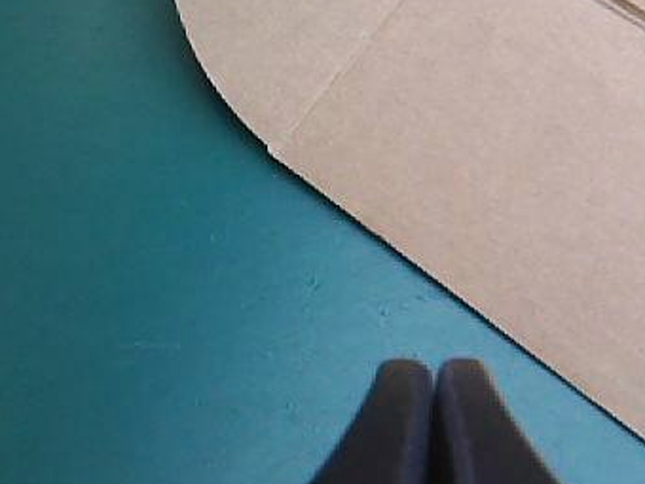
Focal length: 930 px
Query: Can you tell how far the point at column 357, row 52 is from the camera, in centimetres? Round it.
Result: 27 cm
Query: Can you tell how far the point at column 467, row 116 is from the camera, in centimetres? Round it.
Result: 26 cm
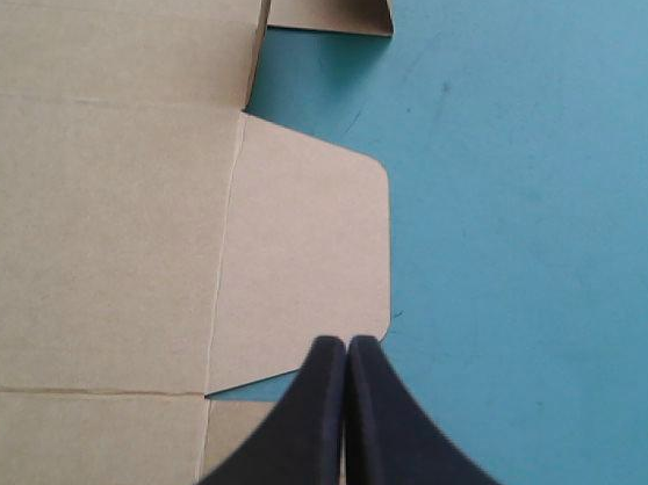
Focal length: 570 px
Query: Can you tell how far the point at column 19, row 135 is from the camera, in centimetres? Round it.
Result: 37 cm
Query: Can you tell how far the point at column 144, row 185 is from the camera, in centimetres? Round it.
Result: 36 cm
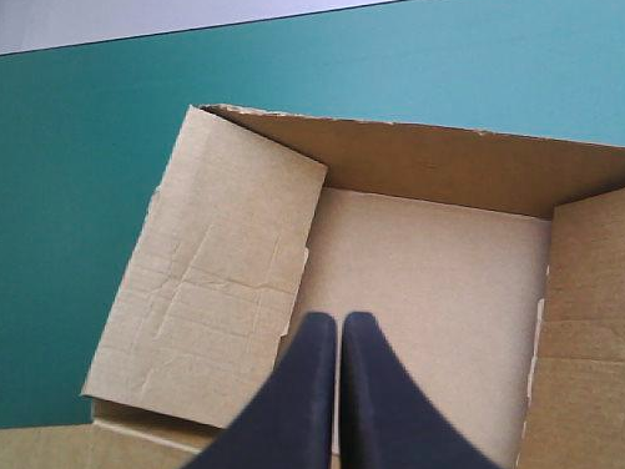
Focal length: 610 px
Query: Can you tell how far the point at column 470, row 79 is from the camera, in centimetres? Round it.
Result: 47 cm
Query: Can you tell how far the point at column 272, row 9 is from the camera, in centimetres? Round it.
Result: 77 cm
